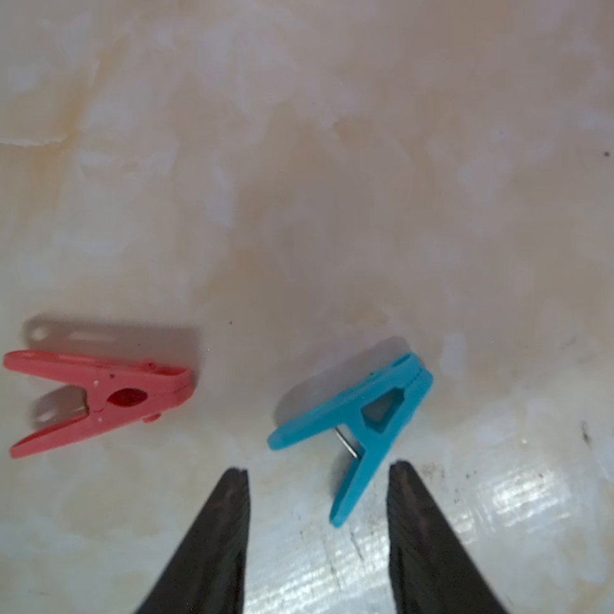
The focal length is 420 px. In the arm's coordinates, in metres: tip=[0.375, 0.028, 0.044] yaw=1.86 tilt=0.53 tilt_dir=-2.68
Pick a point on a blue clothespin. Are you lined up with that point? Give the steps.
Blue clothespin: at (357, 423)
Going straight down, the gripper lands at: (335, 436)
Offset right in the image ≈ 0.007 m
Offset up in the image ≈ 0.006 m
Image right, in the arm's axes = (cos(yaw), sin(yaw)) = (cos(1.86), sin(1.86)) = (-0.285, 0.958)
Image up, in the arm's axes = (-sin(yaw), cos(yaw)) = (-0.958, -0.285)
Move = offset right * image right + offset up * image up = 0.007 * (-0.285, 0.958) + 0.006 * (-0.958, -0.285) = (-0.008, 0.005) m
Target = tip + move = (0.375, 0.028) + (-0.008, 0.005) = (0.367, 0.033) m
Distance to move = sqrt((-0.008)^2 + 0.005^2) = 0.009 m
Lined up (within 0.02 m)? 0.009 < 0.02, so yes
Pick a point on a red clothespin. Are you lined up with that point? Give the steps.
Red clothespin: at (101, 396)
Going straight down, the gripper lands at: (335, 436)
Offset right in the image ≈ -0.069 m
Offset up in the image ≈ 0.012 m
Image right, in the arm's axes = (cos(yaw), sin(yaw)) = (cos(1.86), sin(1.86)) = (-0.285, 0.958)
Image up, in the arm's axes = (-sin(yaw), cos(yaw)) = (-0.958, -0.285)
Move = offset right * image right + offset up * image up = -0.069 * (-0.285, 0.958) + 0.012 * (-0.958, -0.285) = (0.008, -0.070) m
Target = tip + move = (0.375, 0.028) + (0.008, -0.070) = (0.383, -0.042) m
Distance to move = sqrt(0.008^2 + (-0.070)^2) = 0.070 m
Lined up (within 0.02 m)? 0.070 >= 0.02, so no
